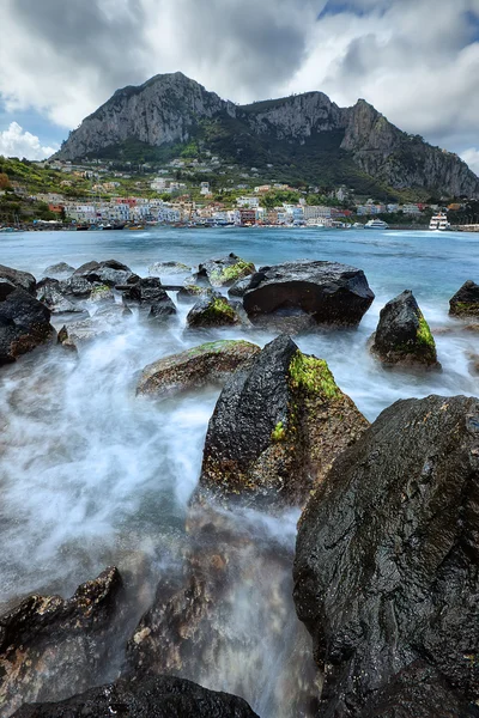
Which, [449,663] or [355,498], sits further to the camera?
[355,498]

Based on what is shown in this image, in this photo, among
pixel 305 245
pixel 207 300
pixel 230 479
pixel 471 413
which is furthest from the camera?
pixel 305 245

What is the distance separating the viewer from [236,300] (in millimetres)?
16062

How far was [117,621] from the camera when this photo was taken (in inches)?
133

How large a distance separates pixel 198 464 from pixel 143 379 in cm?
295

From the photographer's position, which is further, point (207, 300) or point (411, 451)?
point (207, 300)

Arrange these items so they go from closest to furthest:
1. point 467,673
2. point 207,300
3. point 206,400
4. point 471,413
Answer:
point 467,673 → point 471,413 → point 206,400 → point 207,300

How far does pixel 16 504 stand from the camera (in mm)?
5016

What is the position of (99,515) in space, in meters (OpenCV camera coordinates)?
(-1.99, 2.23, 4.96)

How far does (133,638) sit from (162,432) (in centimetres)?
394

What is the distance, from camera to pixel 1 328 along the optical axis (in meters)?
9.62

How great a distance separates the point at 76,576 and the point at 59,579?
0.17m

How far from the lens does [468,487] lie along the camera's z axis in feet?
8.44

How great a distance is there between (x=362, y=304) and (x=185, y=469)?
9.46 meters

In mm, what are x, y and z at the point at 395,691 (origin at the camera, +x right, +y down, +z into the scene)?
(947, 2014, 2111)

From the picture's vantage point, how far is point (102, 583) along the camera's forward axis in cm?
347

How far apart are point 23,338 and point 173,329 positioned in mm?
4889

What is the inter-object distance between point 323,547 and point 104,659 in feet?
7.20

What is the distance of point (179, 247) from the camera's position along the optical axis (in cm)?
4866

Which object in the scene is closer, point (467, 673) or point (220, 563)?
point (467, 673)

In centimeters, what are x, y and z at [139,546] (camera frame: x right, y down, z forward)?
(-125, 234, 435)

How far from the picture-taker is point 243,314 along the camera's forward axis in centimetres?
1380

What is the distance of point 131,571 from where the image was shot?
3.95 m
